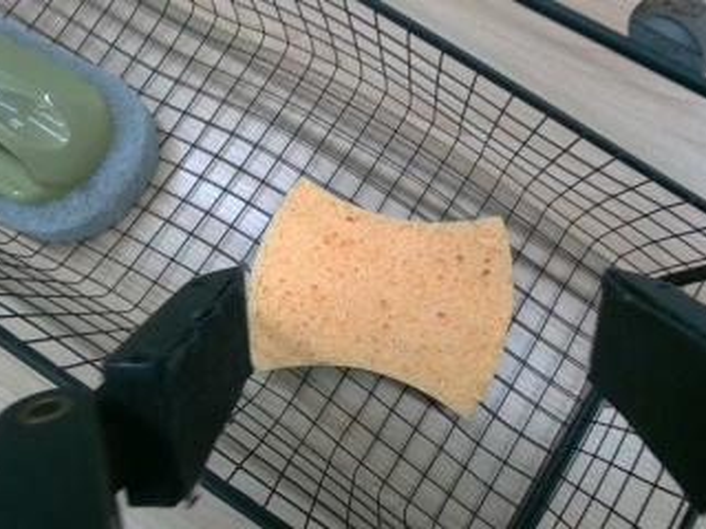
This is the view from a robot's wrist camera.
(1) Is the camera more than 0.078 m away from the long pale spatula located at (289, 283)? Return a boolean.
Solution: long pale spatula not found
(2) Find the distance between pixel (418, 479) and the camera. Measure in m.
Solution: 0.197 m
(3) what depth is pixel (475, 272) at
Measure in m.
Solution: 0.183 m
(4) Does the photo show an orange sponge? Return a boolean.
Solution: true
